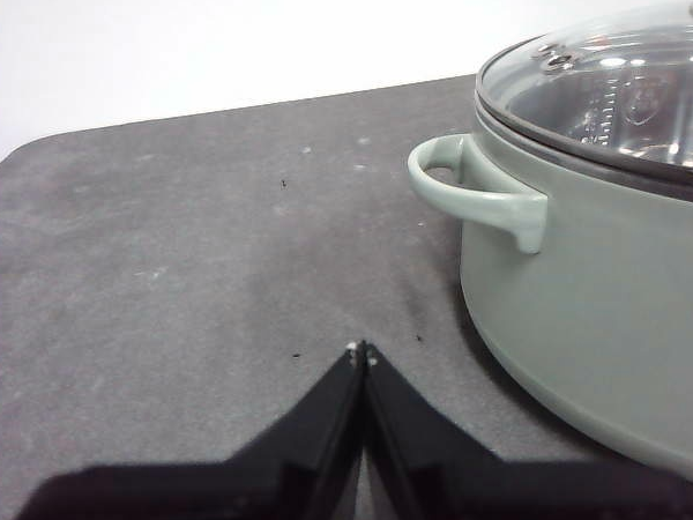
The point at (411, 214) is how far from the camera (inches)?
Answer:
Approximately 17.2 inches
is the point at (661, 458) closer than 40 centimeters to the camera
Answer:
Yes
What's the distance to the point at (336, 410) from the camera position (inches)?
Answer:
Approximately 3.8 inches
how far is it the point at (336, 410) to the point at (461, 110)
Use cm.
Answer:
Approximately 59.3 centimeters
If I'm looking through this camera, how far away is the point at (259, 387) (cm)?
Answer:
Approximately 29.6 centimeters
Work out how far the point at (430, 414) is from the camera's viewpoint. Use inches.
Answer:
Approximately 3.7 inches
